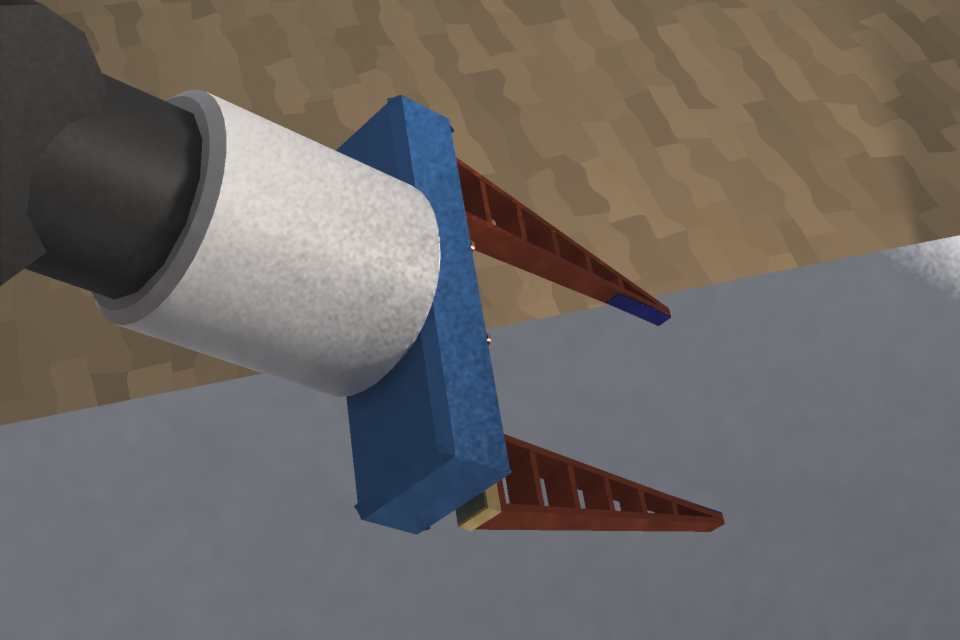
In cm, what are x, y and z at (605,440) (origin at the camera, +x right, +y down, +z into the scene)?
(7.3, 7.1, 87.8)

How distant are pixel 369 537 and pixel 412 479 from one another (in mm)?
432

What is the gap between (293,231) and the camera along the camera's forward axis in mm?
380

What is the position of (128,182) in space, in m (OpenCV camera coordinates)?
(-0.084, -0.033, 0.358)

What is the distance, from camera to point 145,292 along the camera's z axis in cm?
37.3

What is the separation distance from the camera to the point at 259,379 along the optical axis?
0.910 metres

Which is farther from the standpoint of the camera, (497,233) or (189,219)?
(497,233)

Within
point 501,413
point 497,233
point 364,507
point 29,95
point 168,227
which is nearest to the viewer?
point 29,95

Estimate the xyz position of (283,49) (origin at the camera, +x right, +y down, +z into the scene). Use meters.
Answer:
(-0.356, -0.491, 2.718)

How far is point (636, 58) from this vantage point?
2.718 m

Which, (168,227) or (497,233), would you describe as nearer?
(168,227)

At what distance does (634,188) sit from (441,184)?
200.9cm

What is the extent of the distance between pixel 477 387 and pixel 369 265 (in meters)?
0.047

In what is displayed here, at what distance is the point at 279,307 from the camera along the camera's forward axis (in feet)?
1.261

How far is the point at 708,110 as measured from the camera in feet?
8.535

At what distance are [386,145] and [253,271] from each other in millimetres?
92

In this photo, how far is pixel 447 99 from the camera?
8.567 feet

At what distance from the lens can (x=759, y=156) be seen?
2.506m

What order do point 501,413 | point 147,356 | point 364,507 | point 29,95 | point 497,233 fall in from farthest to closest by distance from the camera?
1. point 147,356
2. point 501,413
3. point 497,233
4. point 364,507
5. point 29,95

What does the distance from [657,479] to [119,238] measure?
541 millimetres

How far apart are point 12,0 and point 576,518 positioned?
216mm

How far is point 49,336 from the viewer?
2155mm
